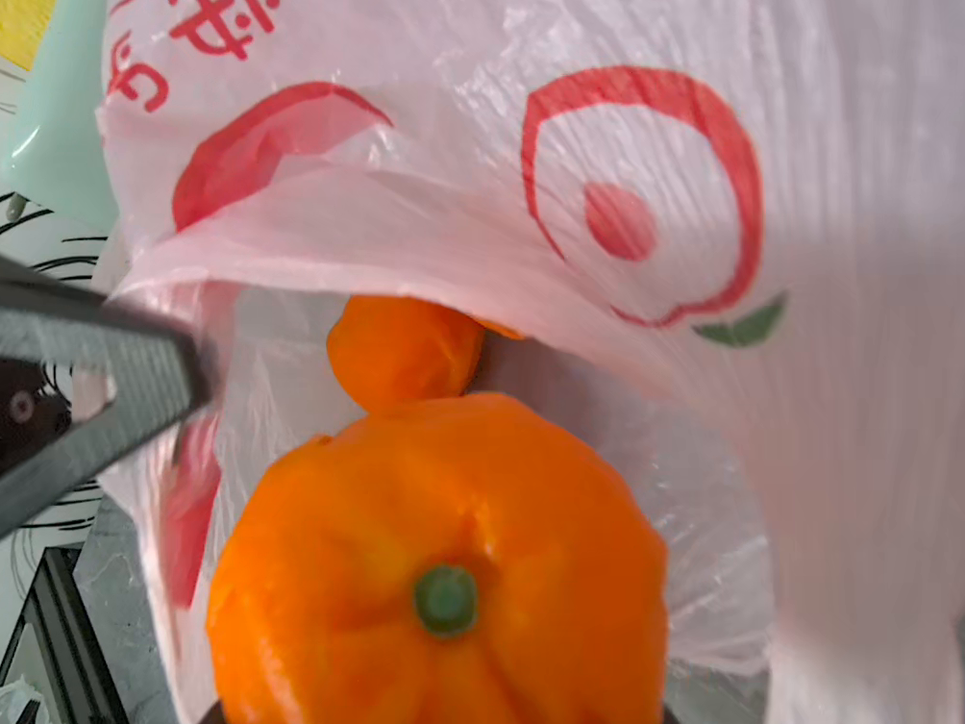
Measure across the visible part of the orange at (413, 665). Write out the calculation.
Physical span ≈ 5.1 cm
Edge pixels: (214, 665), (663, 665)
Apparent span = 663 - 214 = 449 px
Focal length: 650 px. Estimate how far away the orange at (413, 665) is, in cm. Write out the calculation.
Depth = focal length * physical span / apparent span = 650 * 5.1 / 449 = 7.4 cm
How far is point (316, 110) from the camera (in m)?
0.170
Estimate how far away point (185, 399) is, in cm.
12.6
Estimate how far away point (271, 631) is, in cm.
6.9
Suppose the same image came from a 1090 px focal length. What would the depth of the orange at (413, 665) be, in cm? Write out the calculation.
Depth = focal length * physical span / apparent span = 1090 * 5.1 / 449 = 12.4 cm
